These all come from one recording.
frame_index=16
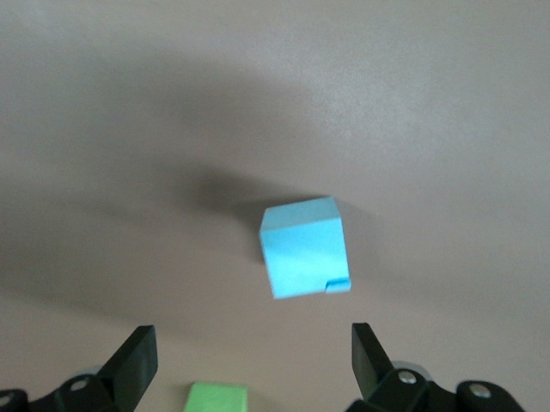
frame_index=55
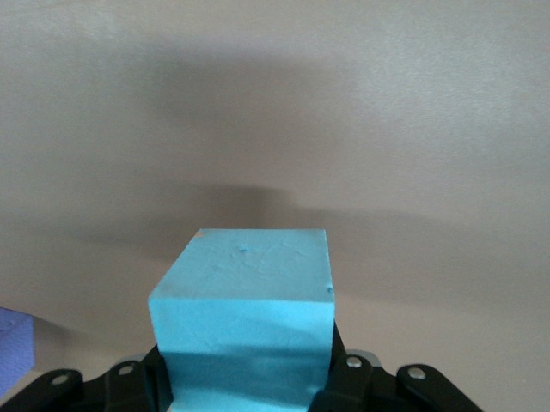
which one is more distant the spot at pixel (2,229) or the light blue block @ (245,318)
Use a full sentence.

Measured from the camera, the farther of the spot at pixel (2,229) and the light blue block @ (245,318) is the spot at pixel (2,229).

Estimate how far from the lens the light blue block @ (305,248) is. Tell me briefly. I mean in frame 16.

The depth of the light blue block @ (305,248) is 25.6 cm.

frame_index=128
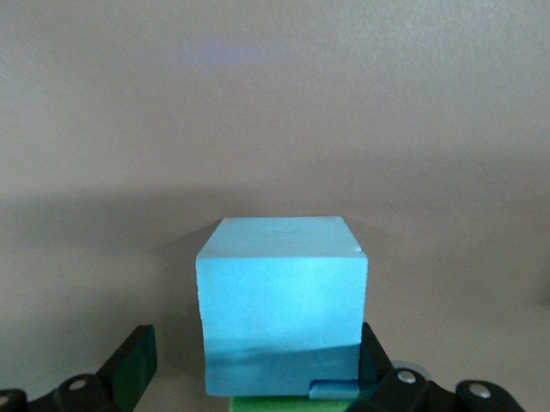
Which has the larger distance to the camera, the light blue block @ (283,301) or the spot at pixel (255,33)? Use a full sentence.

Between the spot at pixel (255,33) and the light blue block @ (283,301), the one that lies farther from the camera is the spot at pixel (255,33).

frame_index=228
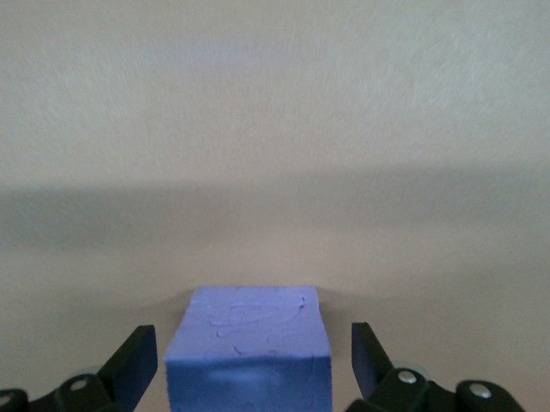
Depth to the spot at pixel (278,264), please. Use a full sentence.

The scene depth at the spot at pixel (278,264) is 17.0 cm.

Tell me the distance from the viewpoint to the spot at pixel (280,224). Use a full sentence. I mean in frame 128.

In camera coordinates, the spot at pixel (280,224) has a depth of 15.9 cm.

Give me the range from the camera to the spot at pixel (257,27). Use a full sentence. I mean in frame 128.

In camera coordinates, the spot at pixel (257,27) has a depth of 14.7 cm.

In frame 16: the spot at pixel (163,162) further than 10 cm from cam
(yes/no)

yes

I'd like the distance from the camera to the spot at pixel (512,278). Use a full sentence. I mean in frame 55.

The distance between the lens and the spot at pixel (512,278) is 23.1 cm.

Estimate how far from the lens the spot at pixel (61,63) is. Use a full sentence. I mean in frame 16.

The spot at pixel (61,63) appears at a camera distance of 27.0 cm.

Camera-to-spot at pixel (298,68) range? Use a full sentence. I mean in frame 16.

The spot at pixel (298,68) is at a depth of 26.5 cm.

